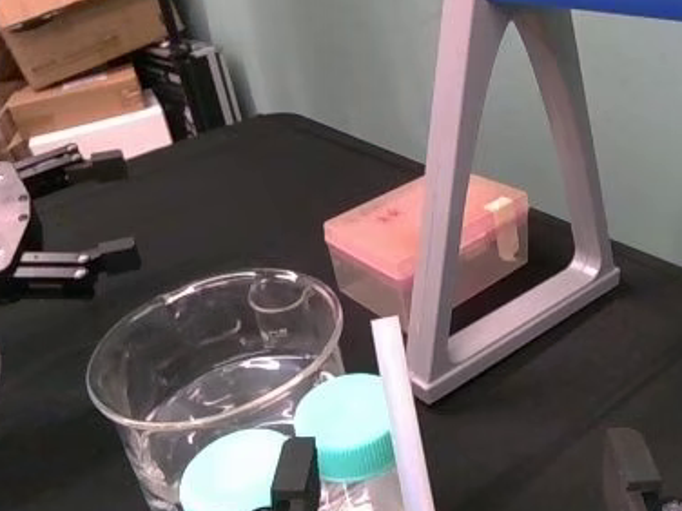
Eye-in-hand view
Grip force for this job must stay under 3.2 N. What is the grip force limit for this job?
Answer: 3.2 N
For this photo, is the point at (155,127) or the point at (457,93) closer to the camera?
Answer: point at (457,93)
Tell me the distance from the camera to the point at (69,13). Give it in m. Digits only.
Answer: 1.728
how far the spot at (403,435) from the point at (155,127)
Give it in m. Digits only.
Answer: 1.680
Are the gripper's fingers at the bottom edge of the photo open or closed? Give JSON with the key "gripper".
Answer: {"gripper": "open"}
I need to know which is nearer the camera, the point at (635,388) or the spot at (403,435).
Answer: spot at (403,435)
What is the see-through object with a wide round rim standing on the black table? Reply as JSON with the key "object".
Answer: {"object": "glass beaker"}
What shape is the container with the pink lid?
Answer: A rectangular box
